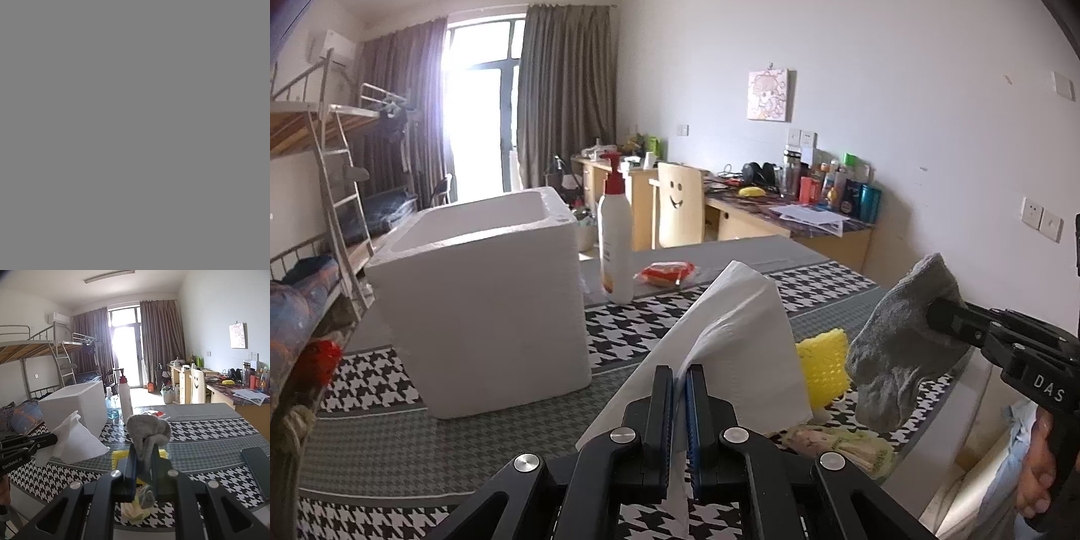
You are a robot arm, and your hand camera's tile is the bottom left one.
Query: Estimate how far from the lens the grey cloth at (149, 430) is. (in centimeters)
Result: 11.4 cm
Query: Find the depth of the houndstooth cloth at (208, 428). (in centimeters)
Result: 38.6 cm
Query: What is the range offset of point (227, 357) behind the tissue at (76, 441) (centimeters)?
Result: 119.1 cm
